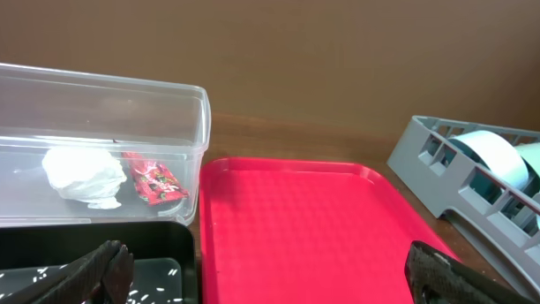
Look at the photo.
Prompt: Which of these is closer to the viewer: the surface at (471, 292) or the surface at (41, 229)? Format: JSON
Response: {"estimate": "surface at (471, 292)"}

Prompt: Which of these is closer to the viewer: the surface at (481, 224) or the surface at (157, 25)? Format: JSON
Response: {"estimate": "surface at (481, 224)"}

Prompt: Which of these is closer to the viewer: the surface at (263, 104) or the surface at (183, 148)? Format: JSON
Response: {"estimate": "surface at (183, 148)"}

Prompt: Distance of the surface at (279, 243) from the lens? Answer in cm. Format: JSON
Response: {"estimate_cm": 32}

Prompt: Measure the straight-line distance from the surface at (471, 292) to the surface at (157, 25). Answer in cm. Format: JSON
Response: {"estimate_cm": 57}

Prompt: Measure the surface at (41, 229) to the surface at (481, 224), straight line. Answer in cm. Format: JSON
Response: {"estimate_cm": 48}

